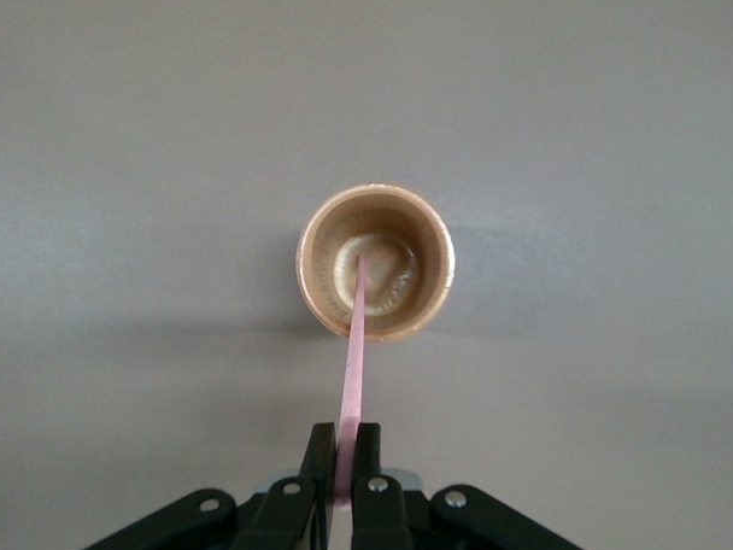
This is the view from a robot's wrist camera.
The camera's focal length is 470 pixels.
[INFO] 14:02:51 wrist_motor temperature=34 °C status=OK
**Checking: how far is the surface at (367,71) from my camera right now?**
36.0 centimeters

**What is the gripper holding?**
It is holding a thin pink stick.

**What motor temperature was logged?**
34 °C

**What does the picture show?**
A black gripper holds a thin pink stick over a round tan cup on a plain grey surface.

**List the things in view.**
Tan cup, pink stick, black gripper, grey surface

